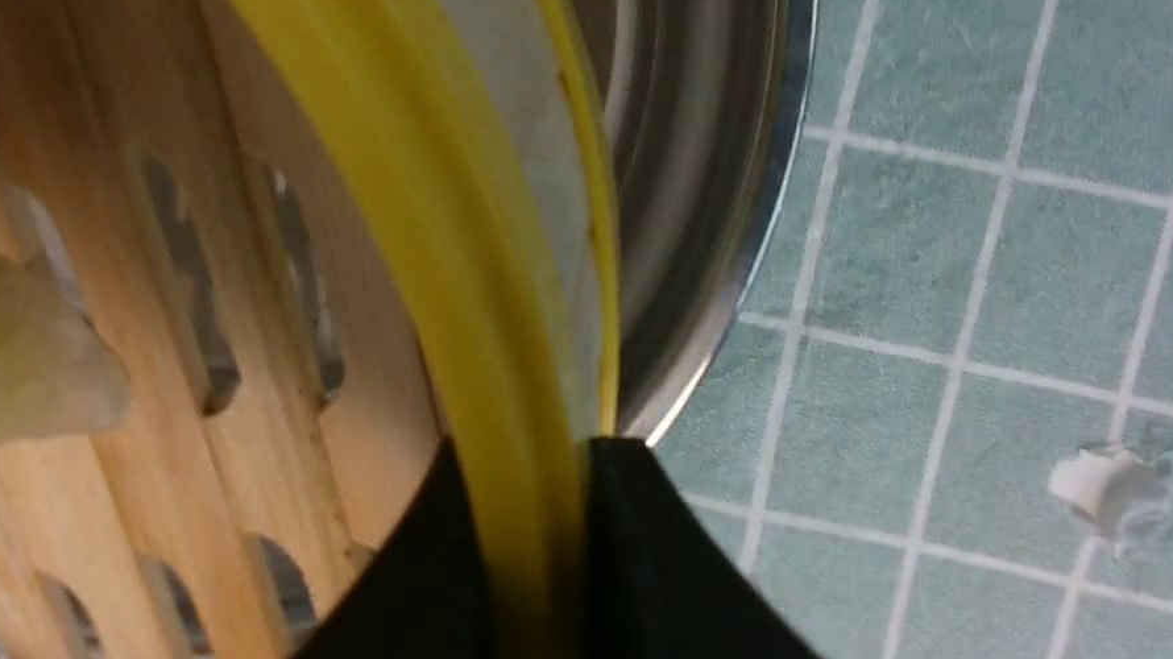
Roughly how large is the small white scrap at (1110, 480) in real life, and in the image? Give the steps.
Actual span ≈ 2.9 cm
Opposite edges: (1079, 451), (1167, 534)
Apparent span = √((1167 − 1079)² + (534 − 451)²) = 121 px
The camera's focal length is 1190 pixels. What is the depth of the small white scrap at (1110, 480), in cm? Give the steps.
Distance from the camera = focal length × actual span ÷ apparent span = 1190 × 2.9 ÷ 121 = 28.5 cm
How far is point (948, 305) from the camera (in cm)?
28.4
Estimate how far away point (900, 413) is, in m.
0.288
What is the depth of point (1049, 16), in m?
0.274
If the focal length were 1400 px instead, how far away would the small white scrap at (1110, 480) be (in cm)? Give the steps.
Distance from the camera = focal length × actual span ÷ apparent span = 1400 × 2.9 ÷ 121 = 33.6 cm
